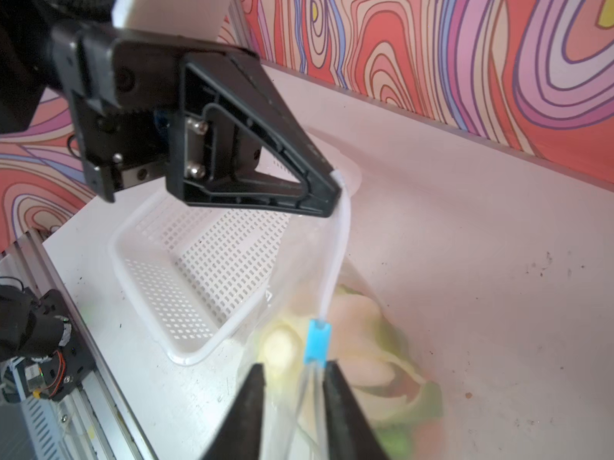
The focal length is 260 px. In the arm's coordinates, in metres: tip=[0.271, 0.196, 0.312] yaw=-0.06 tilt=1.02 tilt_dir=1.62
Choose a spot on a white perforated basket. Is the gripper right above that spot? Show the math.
White perforated basket: at (192, 257)
Going straight down, the gripper lands at: (328, 390)
Error right in the image ≈ -0.239 m
Error up in the image ≈ 0.202 m
Image right, in the arm's axes = (cos(yaw), sin(yaw)) = (cos(-0.06), sin(-0.06)) = (0.998, -0.060)
Image up, in the arm's axes = (-sin(yaw), cos(yaw)) = (0.060, 0.998)
Move = error right * image right + error up * image up = -0.239 * (0.998, -0.060) + 0.202 * (0.060, 0.998) = (-0.226, 0.216) m
New position = tip + move = (0.271, 0.196) + (-0.226, 0.216) = (0.045, 0.412) m
Length of the move = sqrt((-0.226)^2 + 0.216^2) = 0.313 m
Lined up (within 0.02 m)? 0.313 >= 0.02, so no
